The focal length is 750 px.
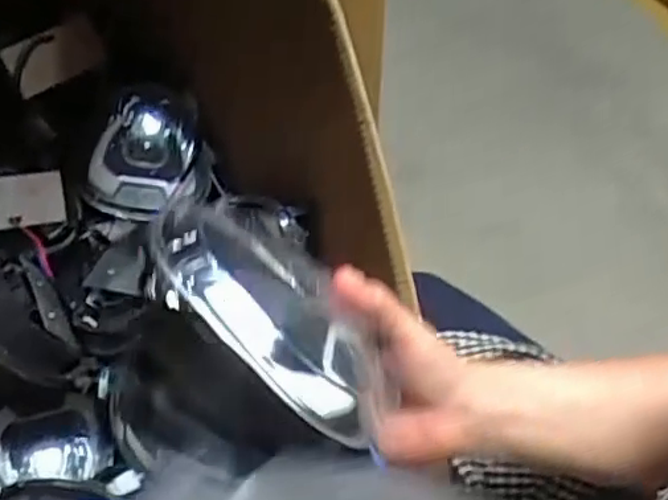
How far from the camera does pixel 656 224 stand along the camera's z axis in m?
1.737

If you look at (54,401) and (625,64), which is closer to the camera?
(54,401)

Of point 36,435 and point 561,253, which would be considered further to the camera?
point 561,253

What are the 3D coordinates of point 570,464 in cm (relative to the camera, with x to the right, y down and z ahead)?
(14.0, 12.7, 44.3)

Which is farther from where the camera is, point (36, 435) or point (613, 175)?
point (613, 175)

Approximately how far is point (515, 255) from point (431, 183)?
322 millimetres

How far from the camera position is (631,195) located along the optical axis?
168.6 cm

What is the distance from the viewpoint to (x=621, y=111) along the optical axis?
61.94 inches

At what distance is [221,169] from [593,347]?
1.275 meters

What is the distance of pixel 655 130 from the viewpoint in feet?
5.326

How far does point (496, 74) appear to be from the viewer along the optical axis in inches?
53.28

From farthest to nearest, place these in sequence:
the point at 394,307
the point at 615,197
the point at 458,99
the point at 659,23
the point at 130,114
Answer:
1. the point at 615,197
2. the point at 659,23
3. the point at 458,99
4. the point at 130,114
5. the point at 394,307

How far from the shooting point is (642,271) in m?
1.769

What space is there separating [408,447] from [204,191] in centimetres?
44.1

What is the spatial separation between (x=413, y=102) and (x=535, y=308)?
663mm

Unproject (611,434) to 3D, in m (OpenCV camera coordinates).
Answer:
(0.163, 0.108, 0.440)

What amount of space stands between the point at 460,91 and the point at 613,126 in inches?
17.61

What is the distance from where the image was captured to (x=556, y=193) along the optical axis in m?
1.601

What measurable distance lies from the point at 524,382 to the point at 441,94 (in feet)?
3.061

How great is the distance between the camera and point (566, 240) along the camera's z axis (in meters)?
1.681

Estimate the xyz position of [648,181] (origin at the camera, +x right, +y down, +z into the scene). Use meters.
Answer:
(0.706, -0.153, 1.681)

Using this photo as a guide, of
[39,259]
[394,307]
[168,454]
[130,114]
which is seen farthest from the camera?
[130,114]

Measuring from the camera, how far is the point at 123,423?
365 mm
